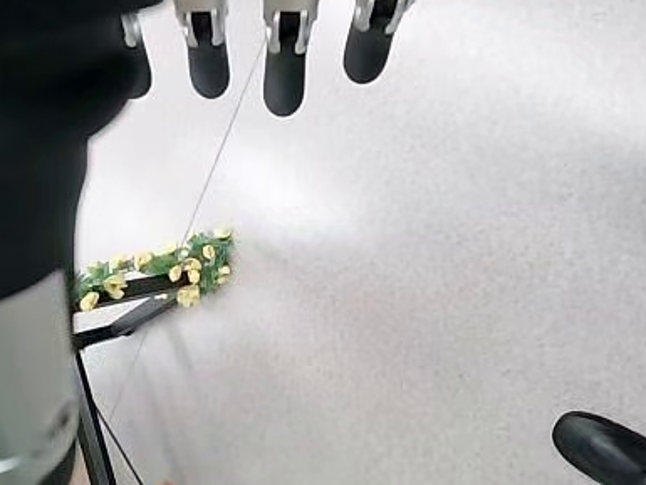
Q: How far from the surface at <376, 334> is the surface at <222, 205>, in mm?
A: 338 mm
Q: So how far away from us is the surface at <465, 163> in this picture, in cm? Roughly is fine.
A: 70 cm
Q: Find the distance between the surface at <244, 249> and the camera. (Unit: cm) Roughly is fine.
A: 88 cm
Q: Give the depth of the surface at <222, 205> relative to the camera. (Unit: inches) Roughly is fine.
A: 36 in
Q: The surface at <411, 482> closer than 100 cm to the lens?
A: Yes
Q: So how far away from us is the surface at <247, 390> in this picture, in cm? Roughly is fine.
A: 88 cm
